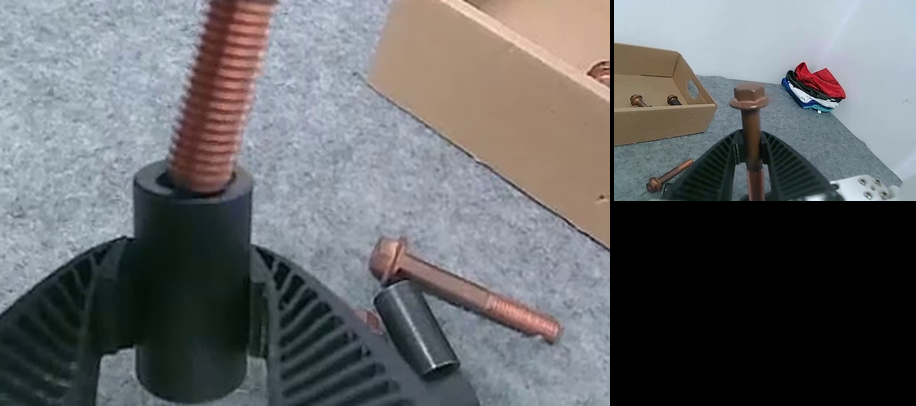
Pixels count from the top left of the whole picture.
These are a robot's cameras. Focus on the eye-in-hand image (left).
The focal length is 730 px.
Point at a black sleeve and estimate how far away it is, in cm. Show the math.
Position in the image: (190, 283)
Edge pixels: (117, 280), (250, 284)
Apparent size = sqrt((250 - 117)**2 + (284 - 280)**2) = 133 px
Real size ~ 2.2 cm
Depth = focal length * real size / apparent size = 730 * 2.2 / 133 = 12.1 cm
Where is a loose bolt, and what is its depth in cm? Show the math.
Position in the image: (463, 293)
Edge pixels: (371, 252), (557, 320)
Apparent size = sqrt((557 - 371)**2 + (320 - 252)**2) = 198 px
Real size ~ 7.5 cm
Depth = focal length * real size / apparent size = 730 * 7.5 / 198 = 27.7 cm
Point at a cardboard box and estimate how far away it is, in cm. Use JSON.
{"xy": [542, 130], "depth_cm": 30.8}
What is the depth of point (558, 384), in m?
0.274
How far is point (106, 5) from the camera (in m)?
0.378
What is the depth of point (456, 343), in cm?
27.9
